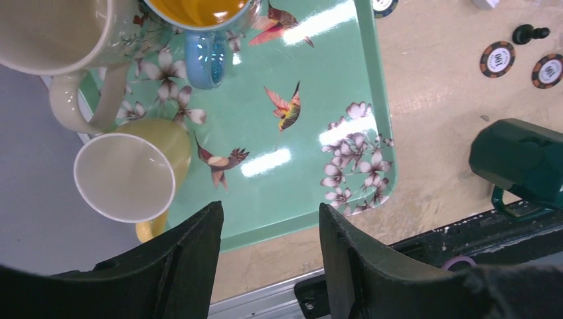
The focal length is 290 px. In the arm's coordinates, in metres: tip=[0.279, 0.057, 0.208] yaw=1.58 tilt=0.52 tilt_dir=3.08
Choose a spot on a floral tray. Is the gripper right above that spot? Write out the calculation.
Floral tray: pixel (294, 114)
Spot straight below the gripper: (270, 128)
Offset right in the image ≈ 0.028 m
Offset up in the image ≈ 0.017 m
Image right, in the arm's axes = (cos(yaw), sin(yaw)) = (cos(1.58), sin(1.58)) = (-0.009, 1.000)
Image up, in the arm's axes = (-sin(yaw), cos(yaw)) = (-1.000, -0.009)
Move = offset right × image right + offset up × image up = 0.028 × (-0.009, 1.000) + 0.017 × (-1.000, -0.009) = (-0.017, 0.028) m
Goal = tip + move = (0.279, 0.057) + (-0.017, 0.028) = (0.262, 0.085) m
Length of the move = √((-0.017)² + 0.028²) = 0.033 m
Lined up (within 0.02 m)? 0.033 ≥ 0.02, so no
